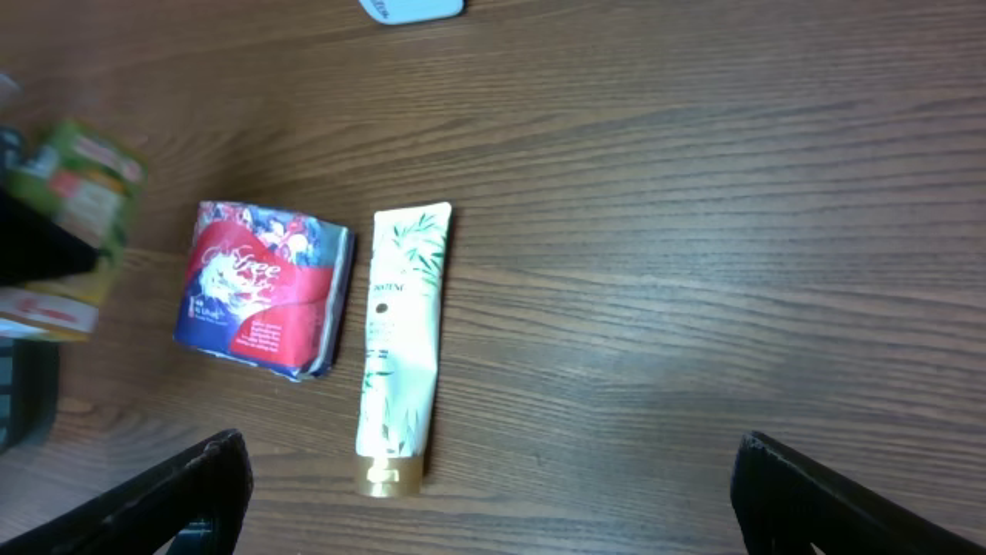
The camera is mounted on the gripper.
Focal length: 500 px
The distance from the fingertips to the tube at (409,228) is 303 mm.
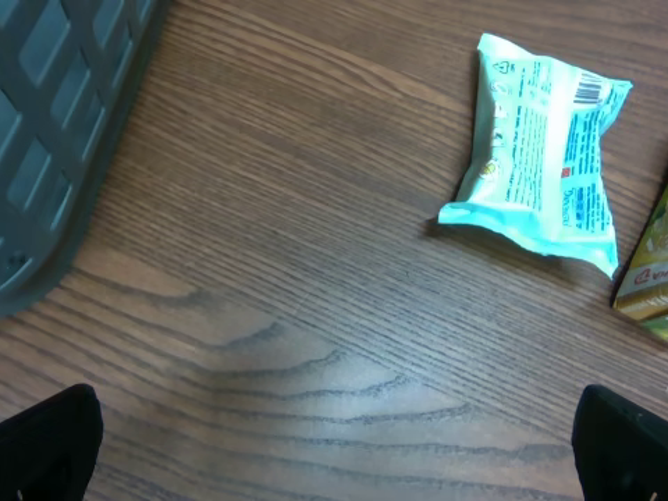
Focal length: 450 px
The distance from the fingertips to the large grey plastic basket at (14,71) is 122 mm.
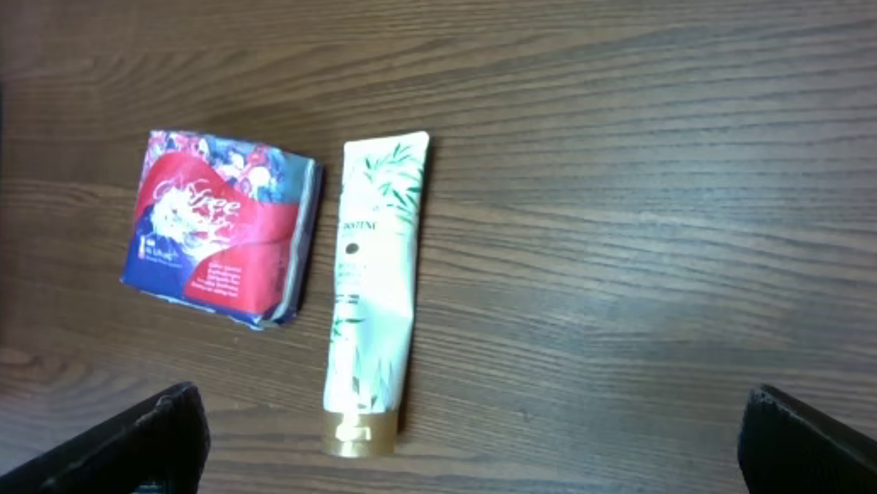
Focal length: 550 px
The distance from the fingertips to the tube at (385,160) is 301 mm.
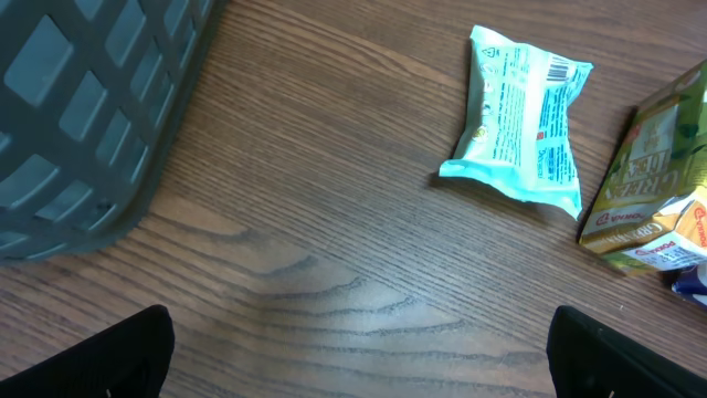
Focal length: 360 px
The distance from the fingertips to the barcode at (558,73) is 232 mm.
